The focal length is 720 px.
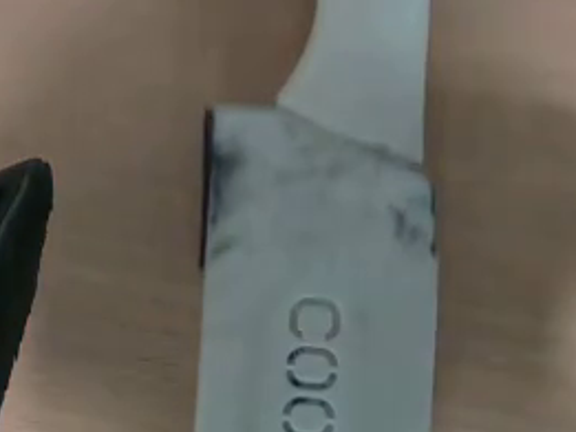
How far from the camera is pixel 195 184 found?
0.476 ft

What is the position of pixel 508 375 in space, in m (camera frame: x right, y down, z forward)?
(0.043, 0.031, 0.143)

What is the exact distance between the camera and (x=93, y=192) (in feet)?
0.471

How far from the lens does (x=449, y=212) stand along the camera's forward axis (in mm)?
147

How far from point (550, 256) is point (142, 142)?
0.281ft

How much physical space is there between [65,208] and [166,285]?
0.084 ft

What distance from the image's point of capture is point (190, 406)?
0.454 ft

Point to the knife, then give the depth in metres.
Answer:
(323, 309), 0.124 metres

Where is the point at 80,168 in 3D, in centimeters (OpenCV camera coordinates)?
(-4.2, -1.0, 14.4)

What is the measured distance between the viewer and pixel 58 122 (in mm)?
146

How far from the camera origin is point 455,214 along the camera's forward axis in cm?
14.7

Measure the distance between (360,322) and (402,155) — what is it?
31 millimetres

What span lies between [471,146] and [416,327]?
0.143 feet

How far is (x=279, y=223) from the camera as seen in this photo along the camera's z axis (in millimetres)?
125

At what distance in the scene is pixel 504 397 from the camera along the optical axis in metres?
0.142
